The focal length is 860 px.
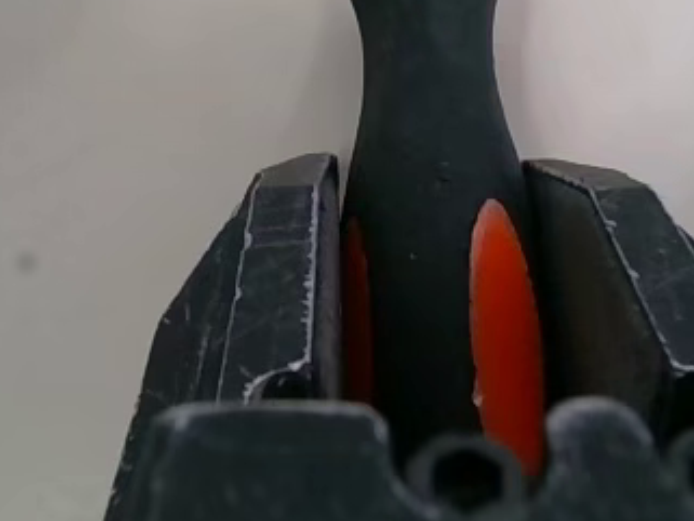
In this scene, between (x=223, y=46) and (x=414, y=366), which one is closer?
(x=414, y=366)

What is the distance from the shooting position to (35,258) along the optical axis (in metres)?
0.117

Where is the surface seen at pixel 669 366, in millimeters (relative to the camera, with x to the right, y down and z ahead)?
(24, 8, 63)

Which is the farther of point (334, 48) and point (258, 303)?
point (334, 48)

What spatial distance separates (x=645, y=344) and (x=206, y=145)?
0.073 meters

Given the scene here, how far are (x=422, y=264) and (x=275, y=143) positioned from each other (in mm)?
41

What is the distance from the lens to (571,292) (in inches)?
3.23

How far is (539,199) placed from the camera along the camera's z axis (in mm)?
95

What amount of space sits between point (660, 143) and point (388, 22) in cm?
4.6

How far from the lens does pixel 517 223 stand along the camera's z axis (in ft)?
0.297

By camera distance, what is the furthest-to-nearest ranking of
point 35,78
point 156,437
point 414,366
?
point 35,78 → point 414,366 → point 156,437

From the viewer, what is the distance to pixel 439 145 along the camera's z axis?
0.302 ft

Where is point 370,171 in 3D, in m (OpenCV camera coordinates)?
(0.003, -0.010, 0.094)

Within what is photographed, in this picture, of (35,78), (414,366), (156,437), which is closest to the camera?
(156,437)

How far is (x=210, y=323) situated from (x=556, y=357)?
36 millimetres

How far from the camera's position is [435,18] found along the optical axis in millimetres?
99

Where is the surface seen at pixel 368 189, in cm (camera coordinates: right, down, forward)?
(0.2, -0.8, 9.3)

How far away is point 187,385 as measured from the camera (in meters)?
0.064

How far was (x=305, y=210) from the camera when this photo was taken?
0.270 feet

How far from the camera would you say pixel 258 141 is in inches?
4.72

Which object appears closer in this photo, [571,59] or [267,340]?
[267,340]

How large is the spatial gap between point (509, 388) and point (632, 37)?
68 mm
